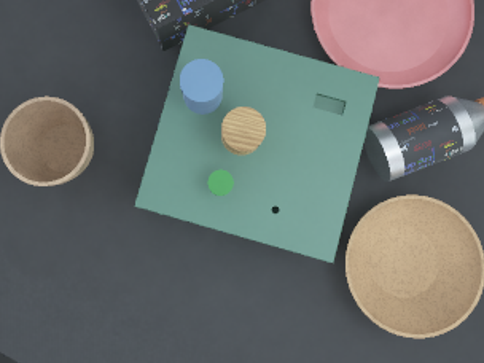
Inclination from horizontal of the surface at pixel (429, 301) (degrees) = 40
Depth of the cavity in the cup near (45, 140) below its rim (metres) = 0.072
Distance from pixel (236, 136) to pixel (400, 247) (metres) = 0.230
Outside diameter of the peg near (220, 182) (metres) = 0.023
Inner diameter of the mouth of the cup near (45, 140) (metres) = 0.077
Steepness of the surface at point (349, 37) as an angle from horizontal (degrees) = 0
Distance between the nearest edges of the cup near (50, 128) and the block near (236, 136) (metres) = 0.055
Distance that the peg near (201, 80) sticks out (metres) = 0.067
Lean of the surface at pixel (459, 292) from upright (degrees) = 40
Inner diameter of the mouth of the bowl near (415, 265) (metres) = 0.129
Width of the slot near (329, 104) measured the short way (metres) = 0.014
